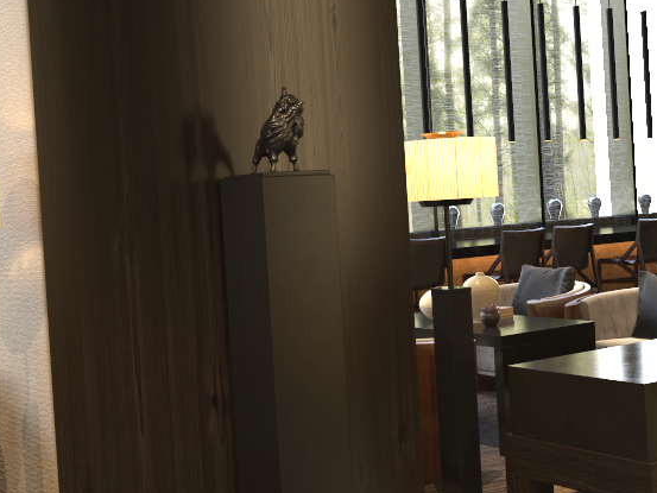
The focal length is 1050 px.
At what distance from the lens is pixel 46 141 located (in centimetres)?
280

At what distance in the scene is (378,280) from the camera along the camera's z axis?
344 cm

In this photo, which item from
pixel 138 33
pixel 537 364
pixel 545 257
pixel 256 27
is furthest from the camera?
pixel 545 257

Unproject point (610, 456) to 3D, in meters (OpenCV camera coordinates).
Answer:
(0.88, 0.66, 3.35)

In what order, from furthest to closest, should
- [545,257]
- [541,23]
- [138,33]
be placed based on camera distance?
[541,23] > [545,257] > [138,33]

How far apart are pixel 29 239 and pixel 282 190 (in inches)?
29.1

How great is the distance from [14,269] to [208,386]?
67 cm

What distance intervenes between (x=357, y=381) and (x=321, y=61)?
1027 mm

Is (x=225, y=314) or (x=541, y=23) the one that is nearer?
(x=225, y=314)

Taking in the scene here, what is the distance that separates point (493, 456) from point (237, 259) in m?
2.01

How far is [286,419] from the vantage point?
289 centimetres

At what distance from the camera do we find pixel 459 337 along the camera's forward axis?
3.74 metres

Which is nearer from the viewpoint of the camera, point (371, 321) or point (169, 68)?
point (169, 68)

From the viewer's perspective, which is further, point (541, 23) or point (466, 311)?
point (541, 23)

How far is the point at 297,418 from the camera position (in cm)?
291

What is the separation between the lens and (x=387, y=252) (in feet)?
11.4

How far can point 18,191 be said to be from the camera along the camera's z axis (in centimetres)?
301

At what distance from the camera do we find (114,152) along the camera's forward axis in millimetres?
2910

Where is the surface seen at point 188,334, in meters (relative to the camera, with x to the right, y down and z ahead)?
(-0.41, 0.26, 3.04)

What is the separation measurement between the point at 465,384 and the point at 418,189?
2.35ft

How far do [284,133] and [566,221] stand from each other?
9180 millimetres

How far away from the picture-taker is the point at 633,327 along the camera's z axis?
5475mm

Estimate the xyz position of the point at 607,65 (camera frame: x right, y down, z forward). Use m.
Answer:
(3.25, -2.11, 12.40)
